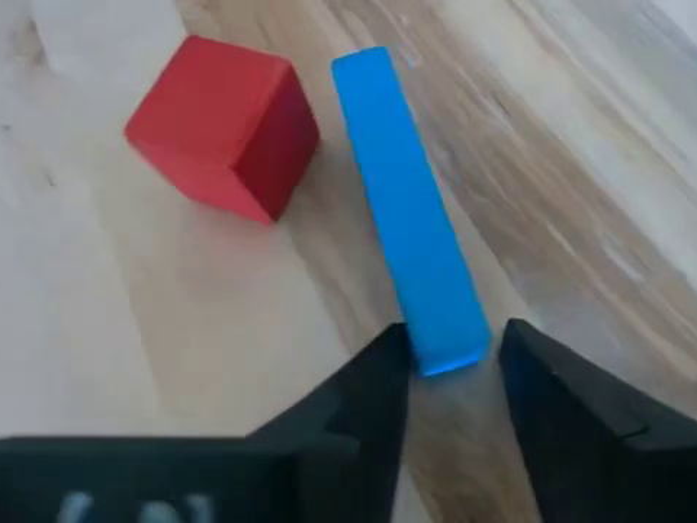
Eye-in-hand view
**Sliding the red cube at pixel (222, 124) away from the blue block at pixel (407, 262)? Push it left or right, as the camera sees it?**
left

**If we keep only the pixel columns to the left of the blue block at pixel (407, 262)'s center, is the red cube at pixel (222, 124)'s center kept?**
yes

